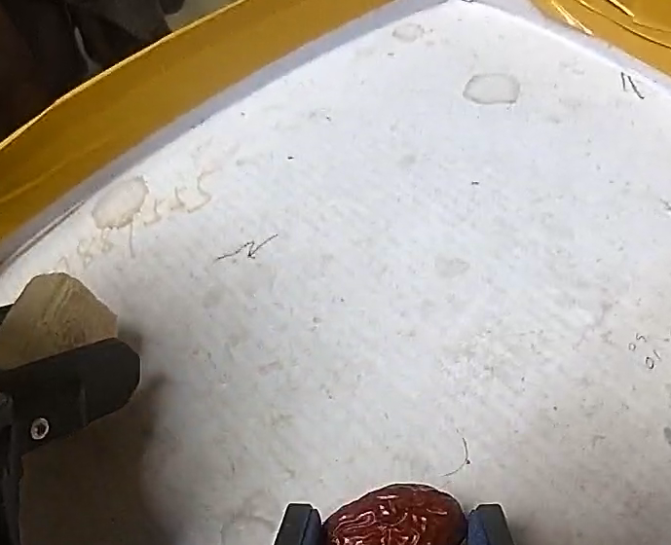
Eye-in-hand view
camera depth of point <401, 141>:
8.1 inches
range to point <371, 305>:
6.5 inches
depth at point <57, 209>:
8.0 inches
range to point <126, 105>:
8.0 inches
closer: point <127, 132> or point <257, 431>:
point <257, 431>
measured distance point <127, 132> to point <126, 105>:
0.4 inches
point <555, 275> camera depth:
6.4 inches
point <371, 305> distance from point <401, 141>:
2.8 inches
